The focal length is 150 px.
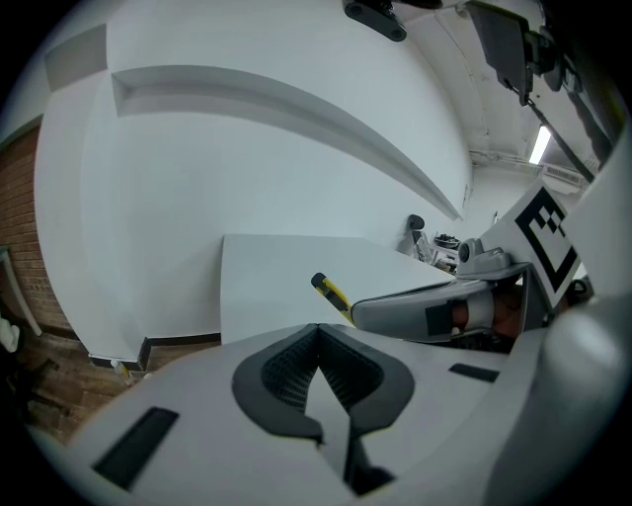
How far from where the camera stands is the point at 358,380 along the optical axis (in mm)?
63

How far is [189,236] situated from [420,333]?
0.859 m

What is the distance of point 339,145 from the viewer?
0.814 meters

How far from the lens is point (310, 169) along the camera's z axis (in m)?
0.786

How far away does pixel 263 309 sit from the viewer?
268mm

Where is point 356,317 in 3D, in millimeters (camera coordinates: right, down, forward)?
(35, 57, 121)

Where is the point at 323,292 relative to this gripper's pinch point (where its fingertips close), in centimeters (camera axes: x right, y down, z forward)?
(-0.1, -1.3, 3.5)

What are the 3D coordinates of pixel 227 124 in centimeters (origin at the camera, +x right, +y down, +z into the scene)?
(-40.9, -59.0, 49.9)

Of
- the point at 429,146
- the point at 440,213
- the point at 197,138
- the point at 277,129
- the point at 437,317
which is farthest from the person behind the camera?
the point at 440,213

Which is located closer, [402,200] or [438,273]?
[438,273]

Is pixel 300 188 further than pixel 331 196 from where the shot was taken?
No

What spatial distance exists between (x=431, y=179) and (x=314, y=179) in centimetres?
135.9

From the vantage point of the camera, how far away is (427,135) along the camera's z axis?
1035mm

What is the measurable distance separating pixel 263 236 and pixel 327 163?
57.4 centimetres

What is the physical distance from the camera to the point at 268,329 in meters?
0.226

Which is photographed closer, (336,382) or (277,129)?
(336,382)

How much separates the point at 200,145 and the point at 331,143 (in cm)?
70.2

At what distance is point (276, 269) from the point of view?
1.432 ft

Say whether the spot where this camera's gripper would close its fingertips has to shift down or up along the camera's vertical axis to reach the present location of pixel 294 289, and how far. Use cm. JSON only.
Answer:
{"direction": "down", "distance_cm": 3.8}

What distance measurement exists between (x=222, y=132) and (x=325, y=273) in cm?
76.5

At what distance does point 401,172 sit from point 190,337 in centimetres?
214.1

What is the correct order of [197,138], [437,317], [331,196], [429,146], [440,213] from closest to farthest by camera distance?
1. [437,317]
2. [197,138]
3. [331,196]
4. [429,146]
5. [440,213]

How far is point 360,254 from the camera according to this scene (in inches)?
28.57

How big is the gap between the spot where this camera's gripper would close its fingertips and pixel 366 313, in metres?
0.034

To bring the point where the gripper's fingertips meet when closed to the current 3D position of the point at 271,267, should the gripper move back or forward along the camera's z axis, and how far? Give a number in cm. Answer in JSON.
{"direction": "forward", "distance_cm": 33.1}

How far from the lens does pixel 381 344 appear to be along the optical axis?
0.071m

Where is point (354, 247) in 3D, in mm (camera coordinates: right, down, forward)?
(217, -25, 844)
